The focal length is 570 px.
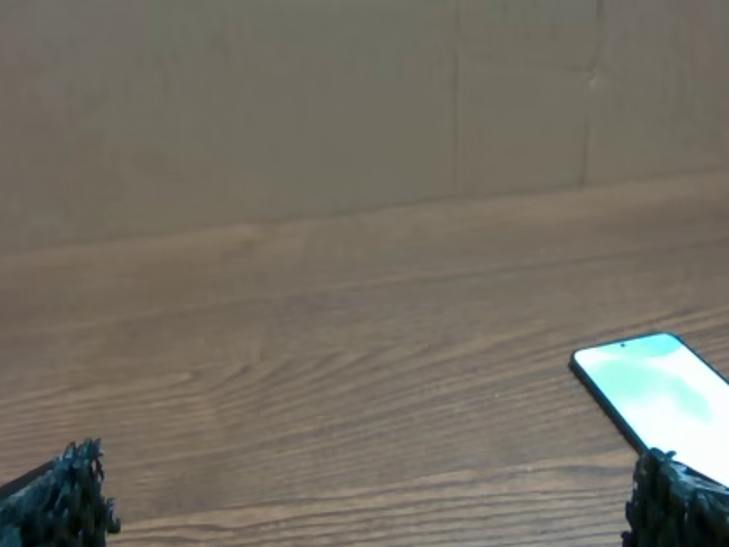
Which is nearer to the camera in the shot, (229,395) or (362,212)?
(229,395)

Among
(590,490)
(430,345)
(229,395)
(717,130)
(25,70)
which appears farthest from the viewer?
(717,130)

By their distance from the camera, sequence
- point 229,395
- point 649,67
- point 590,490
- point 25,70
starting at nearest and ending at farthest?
point 590,490
point 229,395
point 25,70
point 649,67

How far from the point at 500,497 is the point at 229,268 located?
0.335 m

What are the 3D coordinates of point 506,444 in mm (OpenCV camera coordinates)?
(79, 96, 315)

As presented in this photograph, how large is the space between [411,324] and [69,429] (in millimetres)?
240

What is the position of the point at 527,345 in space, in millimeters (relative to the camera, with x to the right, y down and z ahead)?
(113, 50, 391)

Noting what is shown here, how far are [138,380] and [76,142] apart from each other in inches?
11.41

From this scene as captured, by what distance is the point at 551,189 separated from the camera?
2.066ft

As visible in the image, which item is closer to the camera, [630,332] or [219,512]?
[219,512]

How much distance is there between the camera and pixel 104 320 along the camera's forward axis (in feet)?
1.538

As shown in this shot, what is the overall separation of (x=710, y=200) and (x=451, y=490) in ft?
1.498

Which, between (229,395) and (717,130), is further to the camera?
(717,130)

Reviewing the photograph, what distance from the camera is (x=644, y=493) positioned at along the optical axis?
0.094 m

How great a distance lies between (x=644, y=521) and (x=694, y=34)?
626 mm

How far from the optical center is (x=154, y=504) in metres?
0.301

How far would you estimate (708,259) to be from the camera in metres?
0.469

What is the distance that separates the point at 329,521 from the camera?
28.1 cm

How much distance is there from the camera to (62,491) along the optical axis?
0.085 m

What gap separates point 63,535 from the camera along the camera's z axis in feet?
0.280

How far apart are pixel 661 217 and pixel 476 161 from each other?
192mm

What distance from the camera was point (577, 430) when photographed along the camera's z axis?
1.043 feet

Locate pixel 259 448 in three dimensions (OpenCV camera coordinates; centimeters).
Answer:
(-6.1, 10.2, 33.0)
